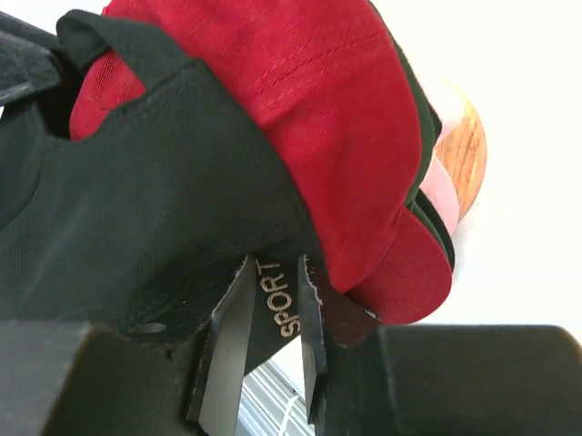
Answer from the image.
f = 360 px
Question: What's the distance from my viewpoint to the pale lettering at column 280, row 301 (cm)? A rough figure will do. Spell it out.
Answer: Sixteen centimetres.

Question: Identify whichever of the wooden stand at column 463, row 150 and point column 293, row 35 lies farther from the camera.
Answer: The wooden stand at column 463, row 150.

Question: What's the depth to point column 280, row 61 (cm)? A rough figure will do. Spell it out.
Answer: Twelve centimetres.

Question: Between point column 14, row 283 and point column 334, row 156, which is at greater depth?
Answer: Point column 14, row 283.

